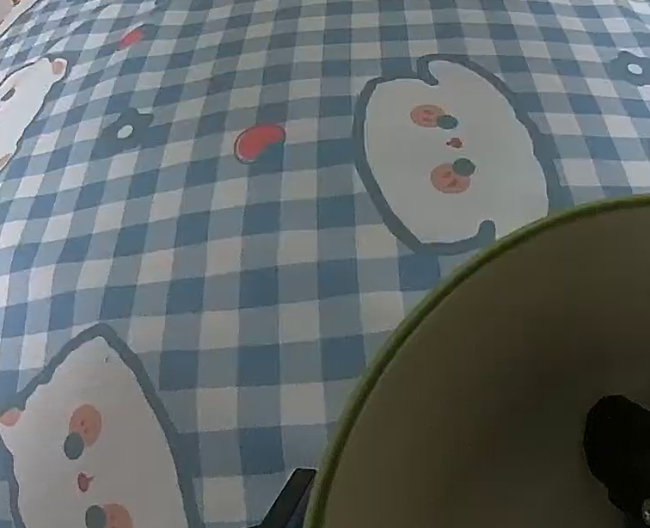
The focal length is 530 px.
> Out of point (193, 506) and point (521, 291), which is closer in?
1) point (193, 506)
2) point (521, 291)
2
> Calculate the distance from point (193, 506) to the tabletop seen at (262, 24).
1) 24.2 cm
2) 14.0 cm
1
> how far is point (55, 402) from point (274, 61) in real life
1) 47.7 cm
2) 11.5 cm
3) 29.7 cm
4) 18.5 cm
4
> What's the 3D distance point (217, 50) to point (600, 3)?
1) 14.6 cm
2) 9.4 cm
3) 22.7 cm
3
